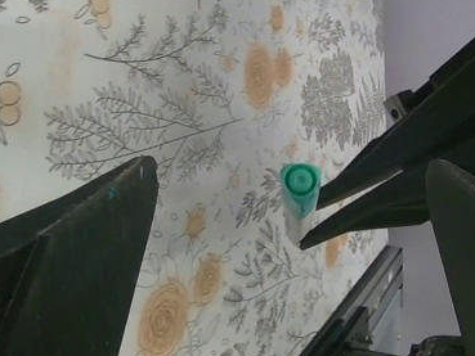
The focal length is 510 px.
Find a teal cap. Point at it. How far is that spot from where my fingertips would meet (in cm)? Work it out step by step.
Where the fingertips would meet: pixel (290, 171), depth ≈ 14.9 cm
Teal cap: pixel (300, 179), depth ≈ 15.3 cm
Ahead = object depth − fingertip depth = 15.3 − 14.9 = 0.4 cm
Right of the fingertips ≈ 0.3 cm
Down from the fingertips ≈ 0.3 cm
Total distance = √(ahead² + right² + down²) = √(0.4² + 0.3² + 0.3²) = 0.6 cm
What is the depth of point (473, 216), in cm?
11.2
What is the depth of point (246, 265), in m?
0.34
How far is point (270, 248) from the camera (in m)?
0.38
